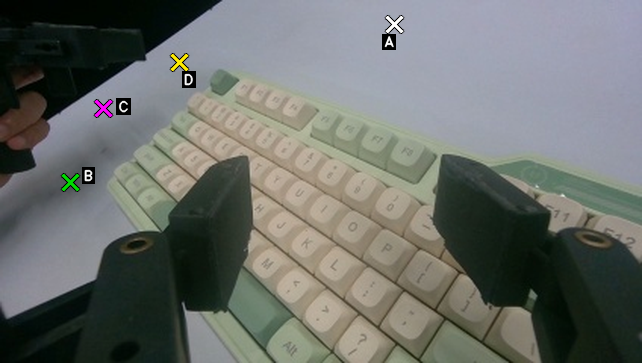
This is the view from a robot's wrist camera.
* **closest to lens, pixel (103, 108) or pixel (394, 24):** pixel (394, 24)
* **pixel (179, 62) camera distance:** 0.398 m
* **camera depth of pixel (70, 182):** 0.307 m
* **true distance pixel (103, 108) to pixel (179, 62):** 0.102 m
